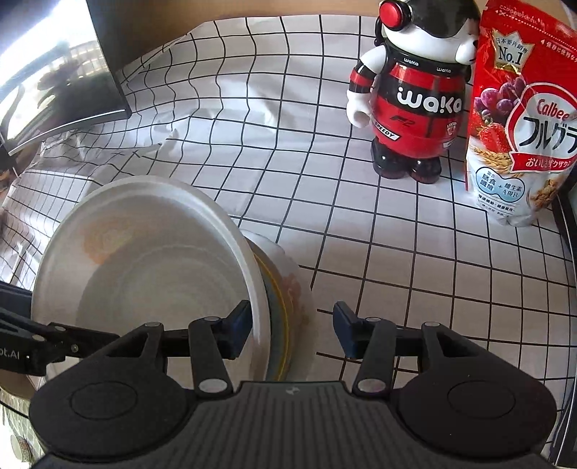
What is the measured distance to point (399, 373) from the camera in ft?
0.67

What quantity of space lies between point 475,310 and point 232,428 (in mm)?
269

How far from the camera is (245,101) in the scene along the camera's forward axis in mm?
328

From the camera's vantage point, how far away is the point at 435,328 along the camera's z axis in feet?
0.26

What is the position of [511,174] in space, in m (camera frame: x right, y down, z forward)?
(0.221, -0.068, 0.198)

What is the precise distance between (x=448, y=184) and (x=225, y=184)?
0.29 m

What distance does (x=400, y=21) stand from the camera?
140 millimetres

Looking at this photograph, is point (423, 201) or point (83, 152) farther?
point (83, 152)

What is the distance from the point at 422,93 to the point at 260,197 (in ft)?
0.70

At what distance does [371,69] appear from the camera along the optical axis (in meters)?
0.20

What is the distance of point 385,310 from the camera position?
238 mm

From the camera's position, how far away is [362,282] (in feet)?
0.83

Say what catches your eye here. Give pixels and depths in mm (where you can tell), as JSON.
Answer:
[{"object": "red cereal bag", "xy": [523, 115]}, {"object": "dark monitor", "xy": [61, 93]}, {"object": "black-gridded cloth", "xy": [252, 151], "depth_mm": 361}, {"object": "back plate", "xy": [289, 274]}, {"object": "white bowl", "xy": [152, 259], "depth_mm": 156}]

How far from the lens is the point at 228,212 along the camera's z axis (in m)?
0.32

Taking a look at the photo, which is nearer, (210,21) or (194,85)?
(210,21)

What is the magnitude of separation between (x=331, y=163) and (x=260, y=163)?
0.307 ft

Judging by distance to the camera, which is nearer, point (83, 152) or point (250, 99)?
point (250, 99)

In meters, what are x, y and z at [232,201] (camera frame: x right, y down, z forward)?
(-0.073, -0.049, 0.322)
